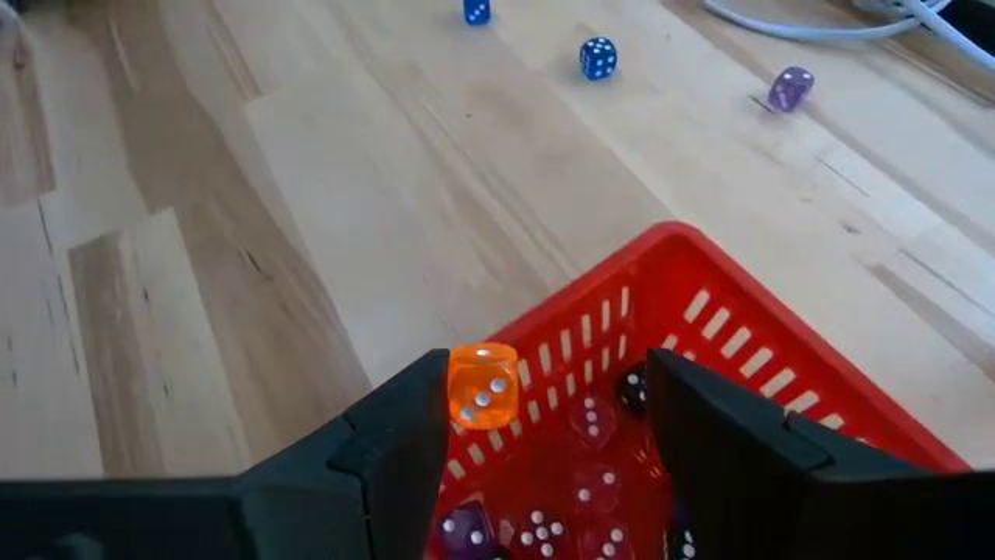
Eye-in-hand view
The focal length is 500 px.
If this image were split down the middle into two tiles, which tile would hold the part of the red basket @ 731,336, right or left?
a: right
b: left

a

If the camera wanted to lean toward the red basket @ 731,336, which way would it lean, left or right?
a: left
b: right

b

